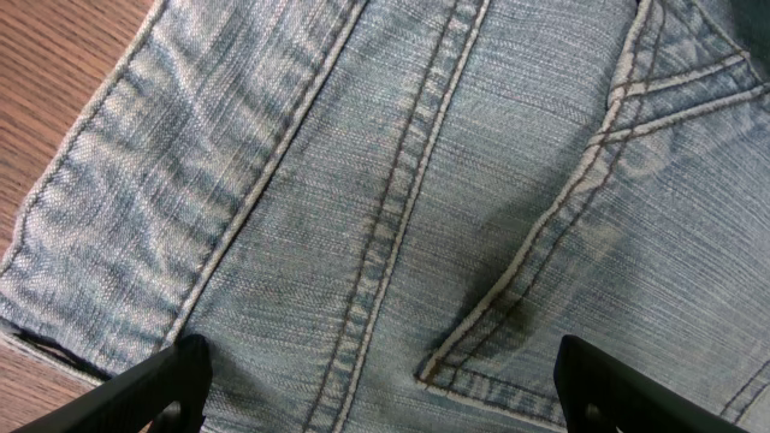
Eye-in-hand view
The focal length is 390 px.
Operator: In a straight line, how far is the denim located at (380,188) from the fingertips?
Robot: 55 mm.
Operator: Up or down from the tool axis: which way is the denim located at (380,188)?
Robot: Up.
